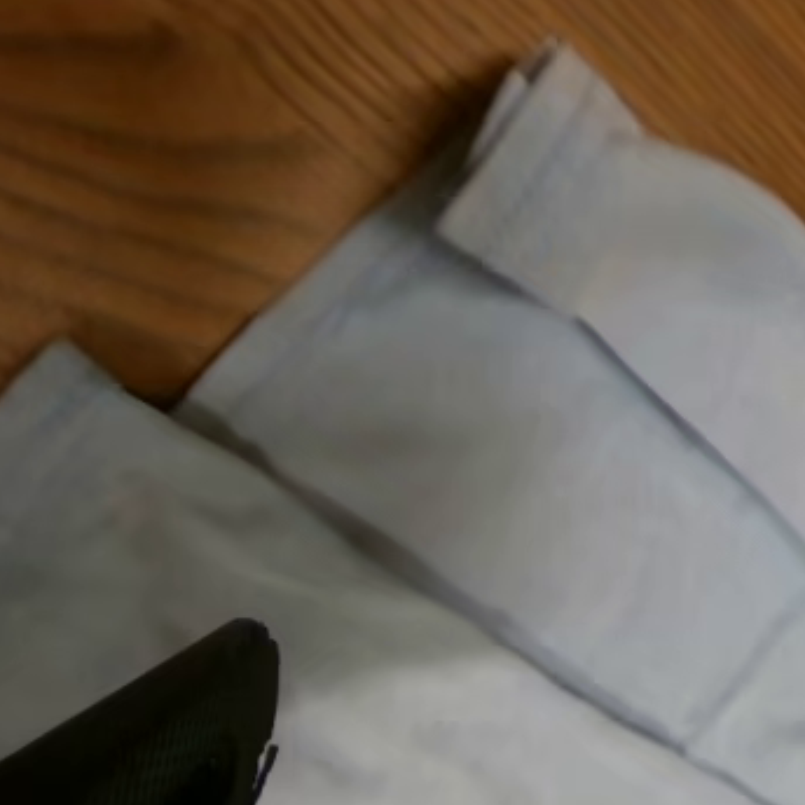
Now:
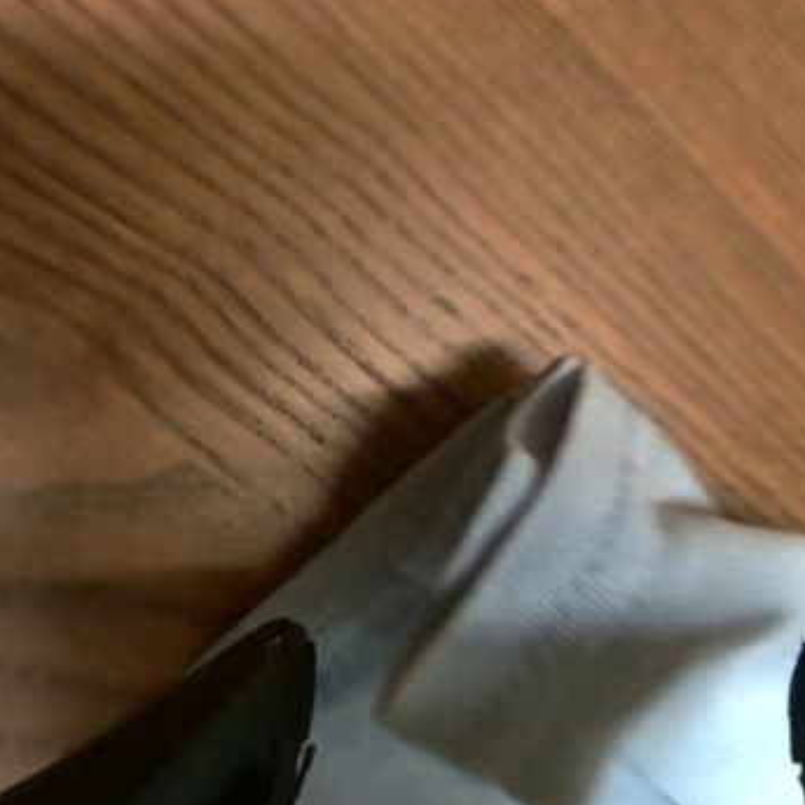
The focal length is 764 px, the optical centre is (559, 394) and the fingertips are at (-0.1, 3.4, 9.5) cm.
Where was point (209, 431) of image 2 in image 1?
[313, 108]
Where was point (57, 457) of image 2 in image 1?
[220, 121]
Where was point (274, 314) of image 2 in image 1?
[350, 27]
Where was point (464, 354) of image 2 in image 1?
[484, 62]
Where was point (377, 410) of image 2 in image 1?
[425, 100]
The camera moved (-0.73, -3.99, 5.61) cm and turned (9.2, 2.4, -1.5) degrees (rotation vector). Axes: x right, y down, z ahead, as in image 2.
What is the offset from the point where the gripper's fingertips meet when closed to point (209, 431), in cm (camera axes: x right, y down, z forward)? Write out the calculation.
Same point in image 1: (313, 108)
Lens distortion: small
Without the rotation = (313, 108) rotated by (-9.2, -2.4, 1.5) degrees = (295, 232)
Shift in y = 232 - 431 = -199 px
Pixels from centre = 232 - 394 = -162 px
Depth = (focal length · move down - pixels from centre · move ahead) / shift = (764 · (-3.99) - (-162) · 5.61) / (-199) = (-3048.36 - (-908.82)) / (-199) = -2139.54 / (-199) = 10.8 cm
Right of the camera = (x - centre x) · depth / focal length = (209 - 559) · 10.8 / 764 = -4.9 cm
Down from the camera = (y - centre y) · depth / focal length = (431 - 394) · 10.8 / 764 = 0.5 cm
Offset = (right, down, depth) - fingertips = (-4.9, 0.5, 10.8) - (-0.1, 3.4, 9.5) = (-4.8, -2.9, 1.3) cm
If I closed now, would that point be between the fingertips? no
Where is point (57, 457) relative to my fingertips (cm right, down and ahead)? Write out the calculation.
Same point in image 1: (220, 121)
Lens distortion: small
Without the rotation = (220, 121) rotated by (-9.2, -2.4, 1.5) degrees = (202, 240)
Shift in y = 240 - 457 = -217 px
Pixels from centre = 240 - 394 = -154 px
Depth = (focal length · move down - pixels from centre · move ahead) / shift = (764 · (-3.99) - (-154) · 5.61) / (-217) = (-3048.36 - (-863.94)) / (-217) = -2184.42 / (-217) = 10.1 cm
Right of the camera = (x - centre x) · depth / focal length = (57 - 559) · 10.1 / 764 = -6.6 cm
Down from the camera = (y - centre y) · depth / focal length = (457 - 394) · 10.1 / 764 = 0.8 cm
Offset = (right, down, depth) - fingertips = (-6.6, 0.8, 10.1) - (-0.1, 3.4, 9.5) = (-6.5, -2.6, 0.6) cm
If I closed now, would that point be between the fingertips? no
